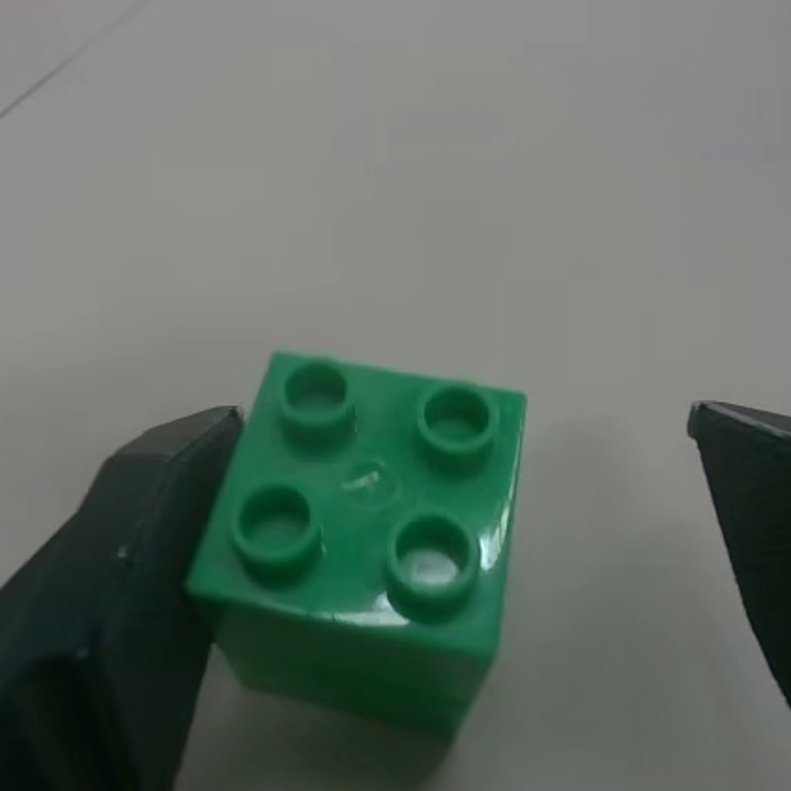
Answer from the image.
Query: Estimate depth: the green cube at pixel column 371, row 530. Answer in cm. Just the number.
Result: 8
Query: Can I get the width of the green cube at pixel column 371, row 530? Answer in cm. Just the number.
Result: 3
